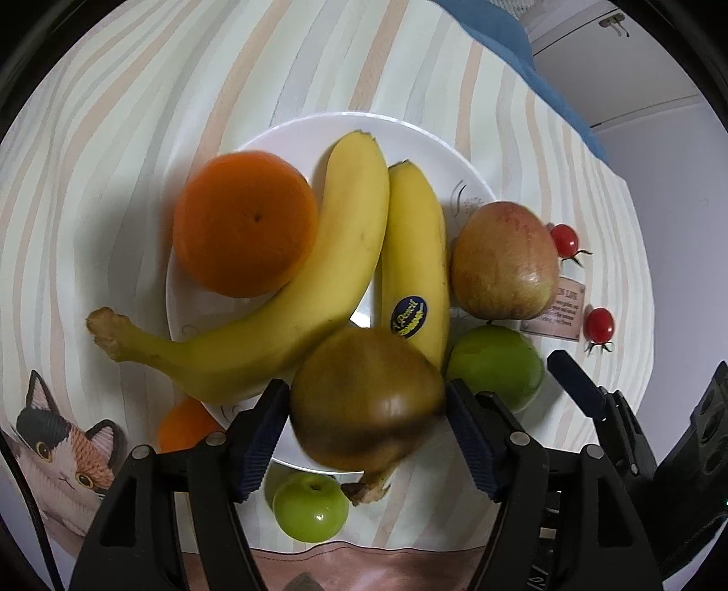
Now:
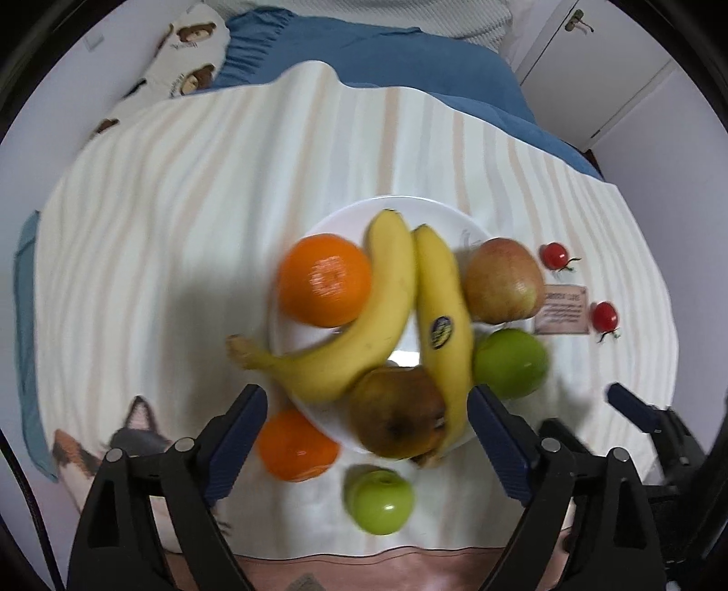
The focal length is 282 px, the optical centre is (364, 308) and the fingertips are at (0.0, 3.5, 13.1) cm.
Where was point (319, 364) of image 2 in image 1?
[223, 352]
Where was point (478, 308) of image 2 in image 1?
[468, 295]
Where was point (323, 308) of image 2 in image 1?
[237, 266]
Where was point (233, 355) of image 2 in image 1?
[99, 341]
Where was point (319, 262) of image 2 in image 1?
[241, 192]
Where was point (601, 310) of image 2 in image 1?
[597, 317]
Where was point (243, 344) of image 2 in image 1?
[107, 327]
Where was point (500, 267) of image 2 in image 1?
[513, 245]
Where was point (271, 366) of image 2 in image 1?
[154, 356]
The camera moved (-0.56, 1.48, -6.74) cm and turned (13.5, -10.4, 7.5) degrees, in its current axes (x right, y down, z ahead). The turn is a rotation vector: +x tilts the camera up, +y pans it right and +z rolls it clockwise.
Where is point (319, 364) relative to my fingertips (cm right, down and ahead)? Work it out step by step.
Same point in image 1: (223, 352)
Lens distortion: significant, but it mostly cancels in the depth
Without the rotation = (223, 352) rotated by (-13.5, 10.4, -7.5) degrees = (286, 434)
Parallax in y = 434 - 364 = 70 px
Pixels from centre = 434 - 308 = 126 px
Depth = (focal length × move down - pixels from centre × move ahead) / parallax = (282 × 1.48 - 126 × (-6.74)) / 70 = (417.36 - (-849.24)) / 70 = 1266.6 / 70 = 18.1 cm
Right of the camera ≈ -3.0 cm
Down from the camera ≈ 3.7 cm
From the fingertips = (right, down, depth) - fingertips = (-3.0, 3.7, 18.1) - (0.0, 3.5, 13.1) = (-3.0, 0.2, 5.0) cm
Between the fingers? no
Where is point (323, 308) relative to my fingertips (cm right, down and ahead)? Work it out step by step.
Same point in image 1: (237, 266)
Lens distortion: small
Without the rotation = (237, 266) rotated by (-13.5, 10.4, -7.5) degrees = (295, 346)
Parallax in y = 346 - 308 = 38 px
Pixels from centre = 346 - 308 = 38 px
Depth = (focal length × move down - pixels from centre × move ahead) / parallax = (282 × 1.48 - 38 × (-6.74)) / 38 = (417.36 - (-256.12)) / 38 = 673.48 / 38 = 17.7 cm
Right of the camera = (x - centre x) × depth / focal length = (323 - 364) × 17.7 / 282 = -2.6 cm
Down from the camera = (y - centre y) × depth / focal length = (308 - 308) × 17.7 / 282 = 0.0 cm
From the fingertips = (right, down, depth) - fingertips = (-2.6, 0.0, 17.7) - (0.0, 3.5, 13.1) = (-2.6, -3.5, 4.6) cm
Between the fingers? no
